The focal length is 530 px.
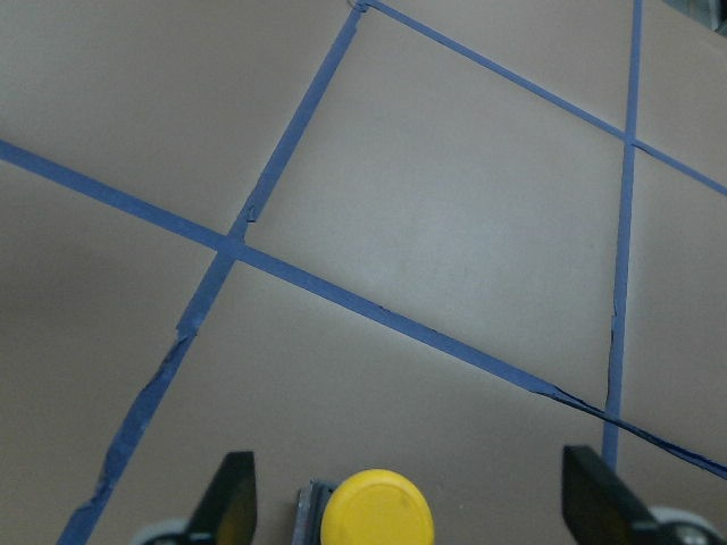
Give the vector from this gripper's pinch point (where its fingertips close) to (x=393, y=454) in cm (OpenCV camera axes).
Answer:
(0.2, 3.3, 10.2)

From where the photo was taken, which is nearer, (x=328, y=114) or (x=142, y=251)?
(x=142, y=251)

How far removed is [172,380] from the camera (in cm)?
24.4

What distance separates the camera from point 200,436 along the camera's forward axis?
237 mm

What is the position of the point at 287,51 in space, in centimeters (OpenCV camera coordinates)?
(-5.2, -14.7, 35.1)

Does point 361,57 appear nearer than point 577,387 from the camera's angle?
No

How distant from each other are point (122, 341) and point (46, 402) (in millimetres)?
39

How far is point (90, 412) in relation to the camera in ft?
0.746

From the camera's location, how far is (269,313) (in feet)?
0.891

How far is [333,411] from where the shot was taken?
26.1 centimetres

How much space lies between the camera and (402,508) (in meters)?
0.176

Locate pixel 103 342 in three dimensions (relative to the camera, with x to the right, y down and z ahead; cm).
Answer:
(-12.0, 3.2, 24.1)

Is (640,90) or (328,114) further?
(640,90)

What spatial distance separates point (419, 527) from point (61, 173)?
0.777 ft

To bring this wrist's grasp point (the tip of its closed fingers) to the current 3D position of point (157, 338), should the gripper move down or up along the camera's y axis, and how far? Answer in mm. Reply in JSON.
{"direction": "up", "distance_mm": 26}

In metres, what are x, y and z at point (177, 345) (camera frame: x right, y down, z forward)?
(-0.089, 0.035, 0.251)

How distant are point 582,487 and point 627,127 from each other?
0.386 metres

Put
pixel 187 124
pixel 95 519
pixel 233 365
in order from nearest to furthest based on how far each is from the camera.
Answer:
pixel 95 519 → pixel 233 365 → pixel 187 124

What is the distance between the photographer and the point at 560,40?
0.458 meters

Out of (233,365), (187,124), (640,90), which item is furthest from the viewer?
(640,90)

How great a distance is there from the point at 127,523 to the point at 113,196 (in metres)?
0.155

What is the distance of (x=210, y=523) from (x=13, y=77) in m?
0.278

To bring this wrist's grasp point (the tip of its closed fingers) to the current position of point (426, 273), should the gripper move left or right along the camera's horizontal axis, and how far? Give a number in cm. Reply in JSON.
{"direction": "right", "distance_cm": 2.4}

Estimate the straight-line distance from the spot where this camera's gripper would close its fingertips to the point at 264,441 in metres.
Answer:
0.106

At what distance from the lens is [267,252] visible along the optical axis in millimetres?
286

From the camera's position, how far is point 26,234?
0.250m

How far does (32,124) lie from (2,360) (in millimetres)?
126
